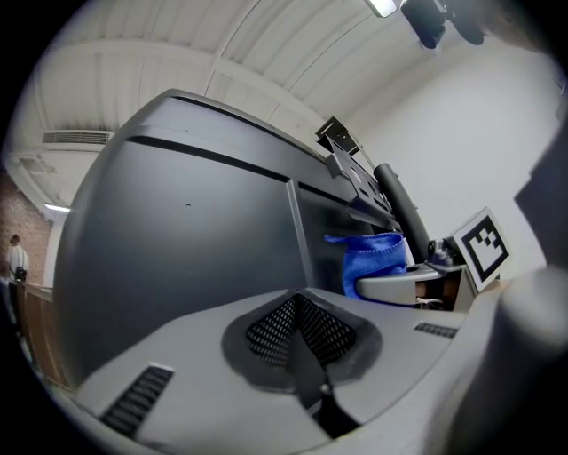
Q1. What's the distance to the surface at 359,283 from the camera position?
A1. 14.5 centimeters

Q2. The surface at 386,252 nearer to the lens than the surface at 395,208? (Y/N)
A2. Y

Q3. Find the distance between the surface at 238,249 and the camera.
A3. 12.6 centimeters

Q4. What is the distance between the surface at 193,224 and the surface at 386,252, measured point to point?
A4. 20.3 centimeters

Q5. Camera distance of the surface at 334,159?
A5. 16.2 centimeters

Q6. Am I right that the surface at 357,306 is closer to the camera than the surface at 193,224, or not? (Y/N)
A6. Y

